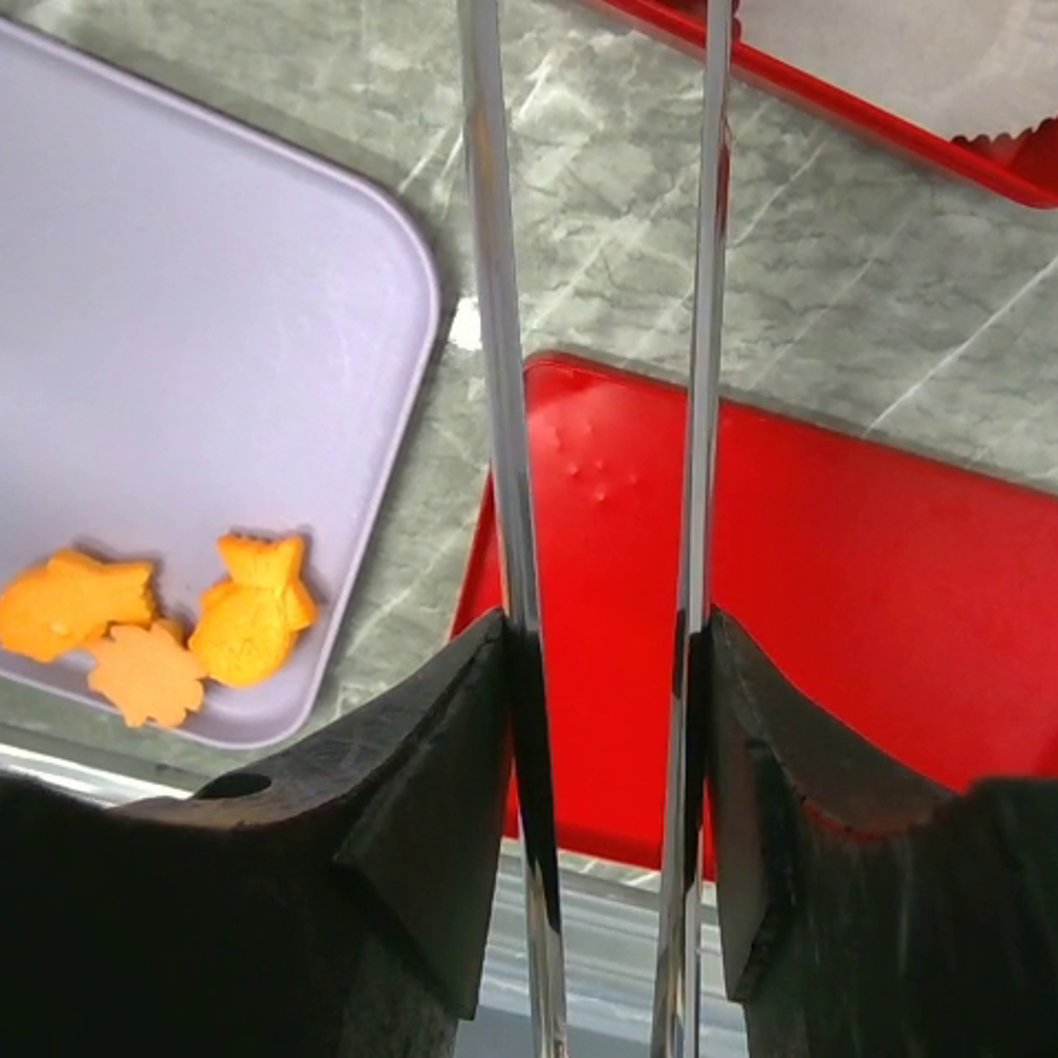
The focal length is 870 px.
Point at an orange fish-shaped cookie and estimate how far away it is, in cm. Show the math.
Position in the image: (62, 605)
Edge pixels: (55, 555), (88, 641)
Apparent size = √((88 - 55)² + (641 - 555)²) = 92 px
True size ≈ 3.3 cm
Depth = focal length × true size / apparent size = 870 × 3.3 / 92 = 31.2 cm
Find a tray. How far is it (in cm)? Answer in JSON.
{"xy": [179, 318], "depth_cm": 26.6}
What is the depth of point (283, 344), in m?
0.27
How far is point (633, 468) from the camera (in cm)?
28.8
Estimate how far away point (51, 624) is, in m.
0.30
